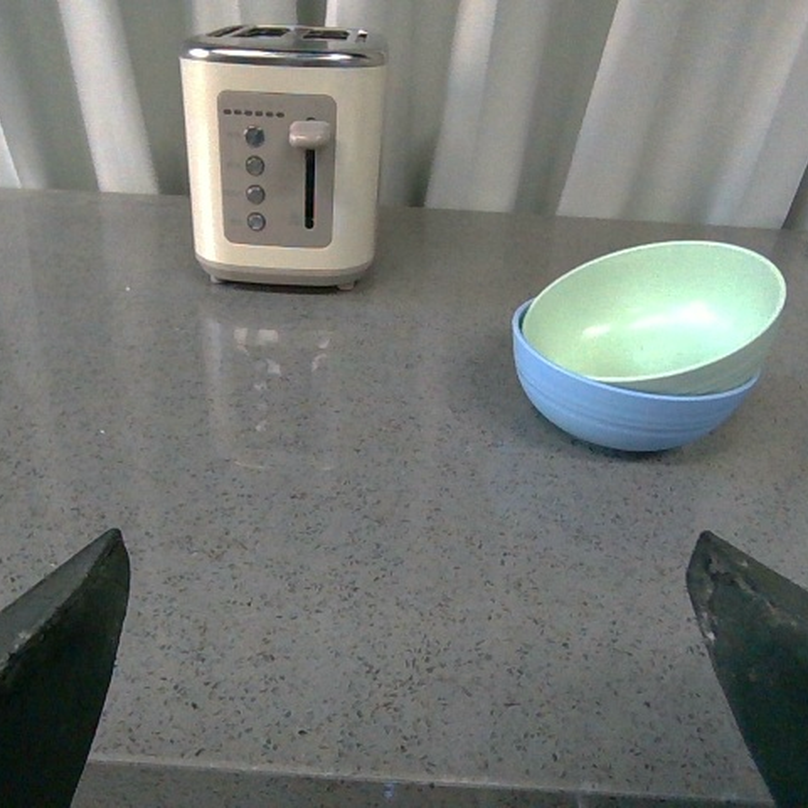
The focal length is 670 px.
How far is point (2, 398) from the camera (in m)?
0.411
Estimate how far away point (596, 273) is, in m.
0.429
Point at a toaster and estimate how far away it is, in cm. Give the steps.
Pixel: (281, 100)
Edges: (188, 149), (379, 159)
Apparent span = √((379 - 188)² + (159 - 149)²) = 191 px
True span ≈ 14.3 cm
Depth = focal length × true span / apparent span = 670 × 14.3 / 191 = 50.2 cm
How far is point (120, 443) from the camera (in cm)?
37.5
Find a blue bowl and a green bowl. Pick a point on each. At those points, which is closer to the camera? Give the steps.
Blue bowl: at (606, 416), depth ≈ 34.8 cm
Green bowl: at (674, 318), depth ≈ 41.9 cm
Comparison: 34.8 < 41.9
Answer: blue bowl
